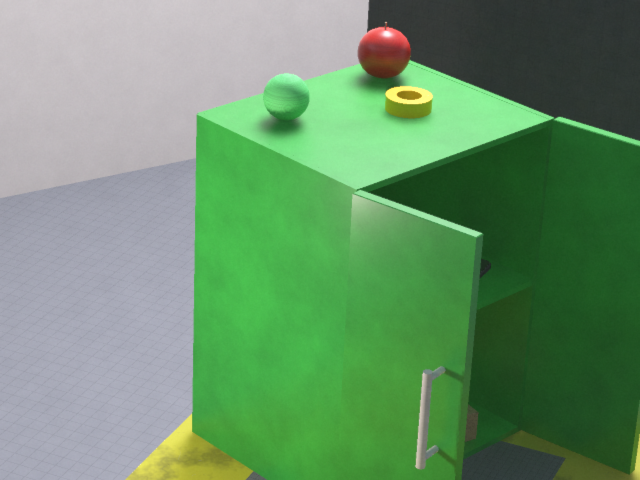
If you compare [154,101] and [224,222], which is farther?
[154,101]

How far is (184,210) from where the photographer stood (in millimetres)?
4993

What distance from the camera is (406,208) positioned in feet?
6.81

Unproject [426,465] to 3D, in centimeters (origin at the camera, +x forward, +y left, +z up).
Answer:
(217.3, -12.3, -26.1)

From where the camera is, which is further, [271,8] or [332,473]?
[271,8]

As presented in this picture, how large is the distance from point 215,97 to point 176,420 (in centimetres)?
144.7

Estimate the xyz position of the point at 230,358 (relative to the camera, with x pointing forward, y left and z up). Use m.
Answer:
(2.381, 0.114, -0.150)

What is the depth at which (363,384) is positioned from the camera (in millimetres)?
2193

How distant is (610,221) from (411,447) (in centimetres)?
39.5

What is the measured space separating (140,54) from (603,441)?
9.392 ft

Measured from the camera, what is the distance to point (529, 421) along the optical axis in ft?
8.24

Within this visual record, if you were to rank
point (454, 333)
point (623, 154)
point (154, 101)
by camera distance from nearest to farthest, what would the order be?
point (454, 333) → point (623, 154) → point (154, 101)

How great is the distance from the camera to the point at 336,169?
2.16 metres

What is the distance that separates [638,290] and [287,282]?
443 millimetres

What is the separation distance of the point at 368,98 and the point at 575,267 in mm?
339

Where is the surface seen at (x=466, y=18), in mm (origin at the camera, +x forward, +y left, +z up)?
(2783, -217, 329)

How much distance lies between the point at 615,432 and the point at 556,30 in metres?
0.63

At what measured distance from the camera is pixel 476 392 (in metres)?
2.56

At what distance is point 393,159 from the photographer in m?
2.19

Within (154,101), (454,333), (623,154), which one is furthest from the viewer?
(154,101)

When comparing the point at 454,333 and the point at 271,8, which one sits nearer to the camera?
the point at 454,333

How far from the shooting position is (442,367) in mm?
2105

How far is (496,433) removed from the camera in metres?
2.50
